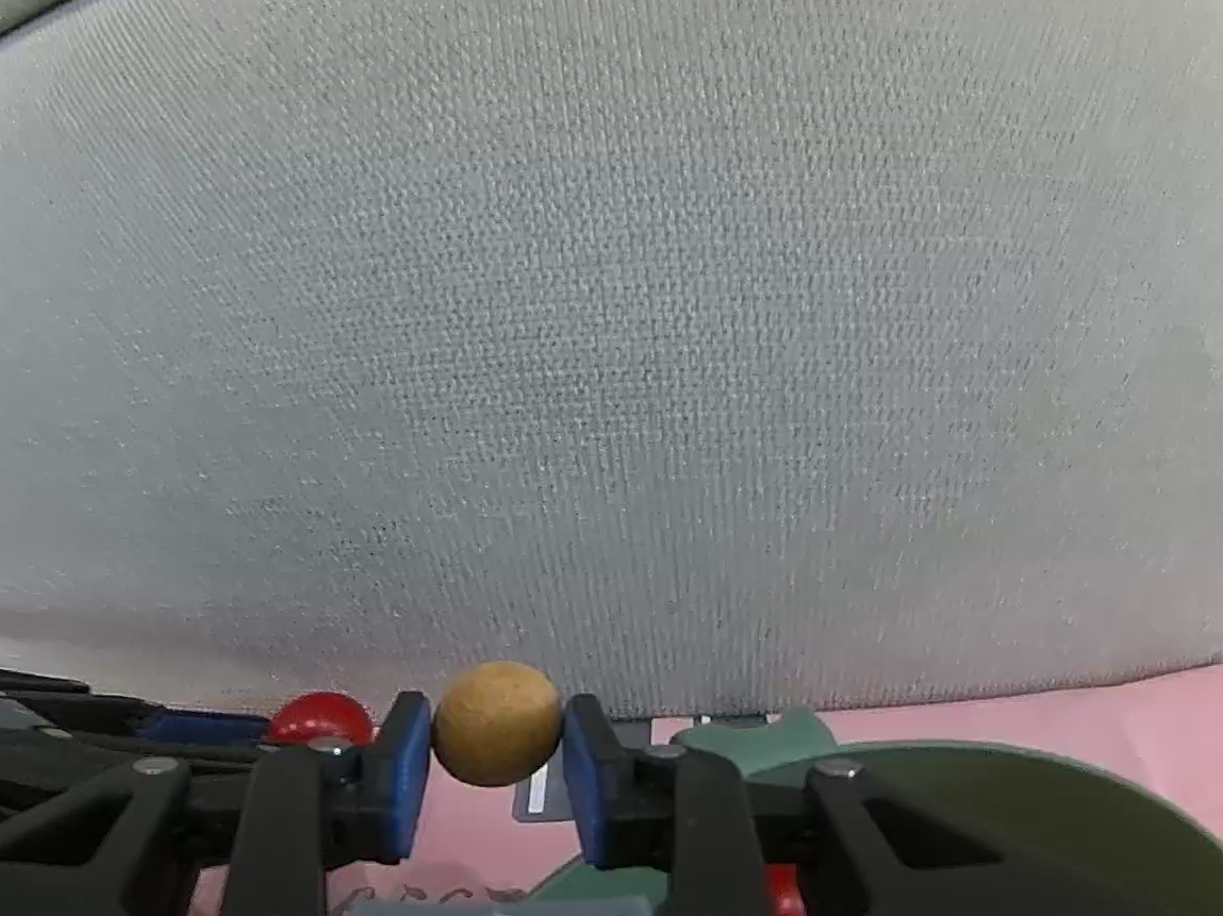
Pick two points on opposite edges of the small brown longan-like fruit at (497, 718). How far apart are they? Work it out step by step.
True size ≈ 2.2 cm
Endpoints: (497, 662), (497, 785)
Size in pixels = 785 − 662 = 123 px
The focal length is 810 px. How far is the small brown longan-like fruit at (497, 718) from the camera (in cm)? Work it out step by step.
Depth = focal length × true size ÷ size in pixels = 810 × 2.2 ÷ 123 = 14.5 cm
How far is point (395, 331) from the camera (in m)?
0.207
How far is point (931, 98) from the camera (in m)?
0.164
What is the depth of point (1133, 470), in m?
0.186
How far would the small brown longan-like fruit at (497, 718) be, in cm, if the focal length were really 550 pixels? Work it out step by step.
Depth = focal length × true size ÷ size in pixels = 550 × 2.2 ÷ 123 = 9.8 cm
